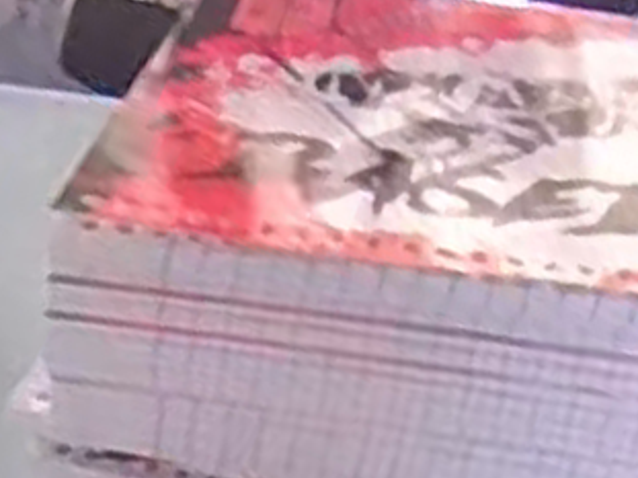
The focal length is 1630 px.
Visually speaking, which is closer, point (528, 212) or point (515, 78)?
point (528, 212)

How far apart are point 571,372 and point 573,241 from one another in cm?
2.5

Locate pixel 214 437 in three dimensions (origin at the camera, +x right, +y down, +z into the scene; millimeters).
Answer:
(-20, 37, 306)

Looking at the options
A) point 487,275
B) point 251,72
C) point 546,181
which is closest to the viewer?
point 487,275

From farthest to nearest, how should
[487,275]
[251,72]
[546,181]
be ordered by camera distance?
[251,72] → [546,181] → [487,275]

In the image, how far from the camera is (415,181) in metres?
0.315

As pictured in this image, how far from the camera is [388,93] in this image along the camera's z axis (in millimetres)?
353

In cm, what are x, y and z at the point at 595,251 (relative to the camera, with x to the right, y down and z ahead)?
(5.0, 0.2, 29.4)

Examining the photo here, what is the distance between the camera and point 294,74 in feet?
1.176

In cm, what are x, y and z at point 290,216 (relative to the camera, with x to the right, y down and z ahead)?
(-0.5, -0.4, 29.6)

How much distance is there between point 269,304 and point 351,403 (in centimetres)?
2.4

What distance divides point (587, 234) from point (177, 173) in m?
0.077

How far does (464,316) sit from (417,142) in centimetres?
6.0

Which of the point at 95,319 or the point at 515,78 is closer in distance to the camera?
the point at 95,319

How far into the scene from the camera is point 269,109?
13.33 inches

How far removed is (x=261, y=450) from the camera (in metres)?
0.305

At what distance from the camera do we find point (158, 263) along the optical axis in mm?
293

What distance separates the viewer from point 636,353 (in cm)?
28.3

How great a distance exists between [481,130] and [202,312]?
0.263ft

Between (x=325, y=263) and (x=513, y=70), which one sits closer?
(x=325, y=263)

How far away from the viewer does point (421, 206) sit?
306 millimetres

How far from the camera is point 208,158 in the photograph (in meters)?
0.314

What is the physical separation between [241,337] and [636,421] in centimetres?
7.2
